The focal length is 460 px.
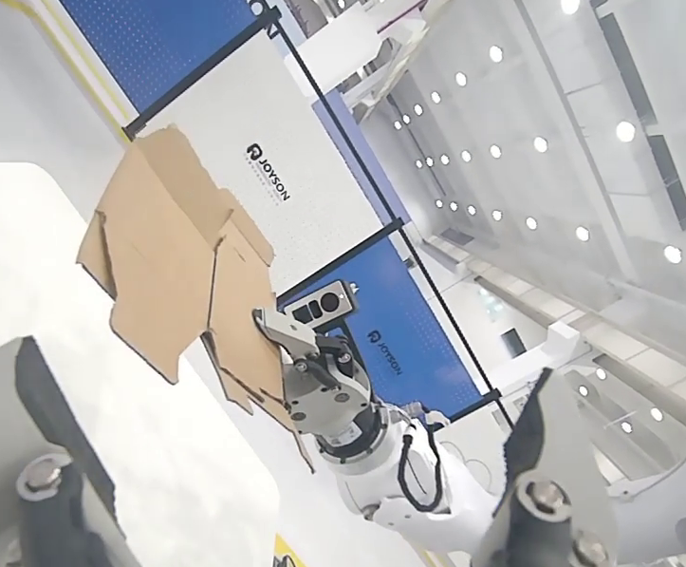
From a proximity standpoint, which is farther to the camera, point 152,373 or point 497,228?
point 497,228

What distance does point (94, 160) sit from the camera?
2.287 meters

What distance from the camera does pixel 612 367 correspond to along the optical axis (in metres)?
5.592

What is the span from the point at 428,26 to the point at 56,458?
6961mm

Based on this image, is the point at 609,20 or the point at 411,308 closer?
the point at 411,308

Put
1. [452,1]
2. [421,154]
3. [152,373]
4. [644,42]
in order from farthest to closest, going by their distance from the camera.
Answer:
[421,154] > [452,1] > [644,42] > [152,373]

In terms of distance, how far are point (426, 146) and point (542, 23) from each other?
2034 millimetres

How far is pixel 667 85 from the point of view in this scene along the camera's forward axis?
168.50 inches

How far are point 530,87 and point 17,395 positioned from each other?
649.2cm

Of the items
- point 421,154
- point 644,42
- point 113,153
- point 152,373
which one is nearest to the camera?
point 152,373

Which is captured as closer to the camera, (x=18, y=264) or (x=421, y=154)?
(x=18, y=264)

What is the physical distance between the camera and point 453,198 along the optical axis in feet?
22.846

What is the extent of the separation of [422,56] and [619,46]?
2664 mm

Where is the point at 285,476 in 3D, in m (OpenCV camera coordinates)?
(-0.284, 0.956, 2.150)

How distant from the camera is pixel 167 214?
0.250 meters

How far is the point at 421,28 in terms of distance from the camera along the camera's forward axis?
19.379ft

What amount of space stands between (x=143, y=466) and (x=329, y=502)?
90.16 inches

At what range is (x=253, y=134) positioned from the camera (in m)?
2.994

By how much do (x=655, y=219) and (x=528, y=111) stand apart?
6.359 ft

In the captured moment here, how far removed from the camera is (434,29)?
21.145 feet

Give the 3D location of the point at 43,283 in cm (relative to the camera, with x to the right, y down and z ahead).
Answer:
(-31.7, -0.3, 45.6)

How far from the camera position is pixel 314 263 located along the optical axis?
3.194 metres

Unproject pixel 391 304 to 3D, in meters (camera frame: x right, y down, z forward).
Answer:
(0.335, 0.150, 3.235)
